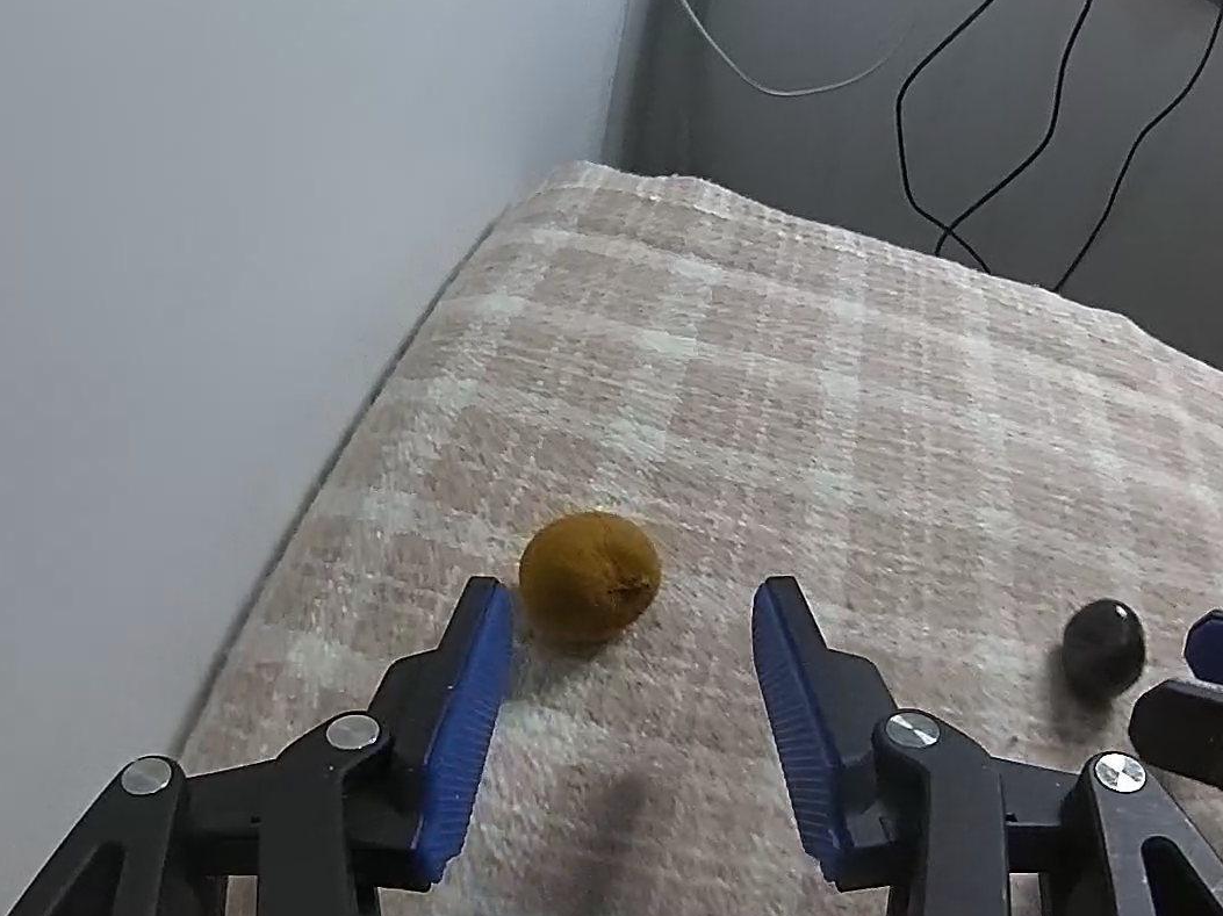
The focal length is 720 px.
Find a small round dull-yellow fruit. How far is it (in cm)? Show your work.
Location: (585, 570)
Opposite edges: (519, 579), (660, 579)
Apparent span = 660 − 519 = 141 px
Real span ≈ 2.7 cm
Depth = focal length × real span ÷ apparent span = 720 × 2.7 ÷ 141 = 13.8 cm
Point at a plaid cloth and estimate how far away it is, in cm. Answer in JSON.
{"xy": [966, 454], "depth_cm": 18.8}
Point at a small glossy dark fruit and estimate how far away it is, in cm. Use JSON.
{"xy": [1101, 648], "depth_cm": 13.4}
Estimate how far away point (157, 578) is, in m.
0.116
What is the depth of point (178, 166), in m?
0.098
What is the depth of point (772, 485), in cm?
17.4
